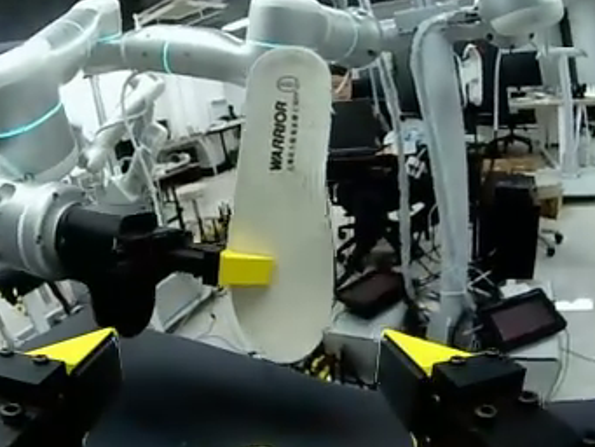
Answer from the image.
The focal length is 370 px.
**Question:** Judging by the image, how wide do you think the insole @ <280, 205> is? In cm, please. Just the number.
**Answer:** 7.1

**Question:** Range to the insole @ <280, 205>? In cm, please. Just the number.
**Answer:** 27.7

